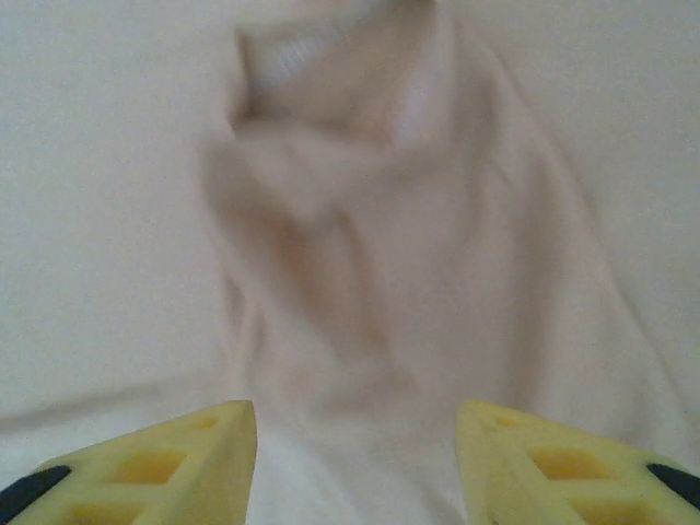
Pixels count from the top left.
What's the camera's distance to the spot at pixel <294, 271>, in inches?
6.2 in.

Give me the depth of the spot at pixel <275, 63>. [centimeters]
13.9 cm.

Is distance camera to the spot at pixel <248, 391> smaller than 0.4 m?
Yes.

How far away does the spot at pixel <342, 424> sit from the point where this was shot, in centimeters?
17.0 cm.

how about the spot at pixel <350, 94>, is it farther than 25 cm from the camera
No.

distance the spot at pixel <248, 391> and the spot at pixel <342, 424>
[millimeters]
40 mm.

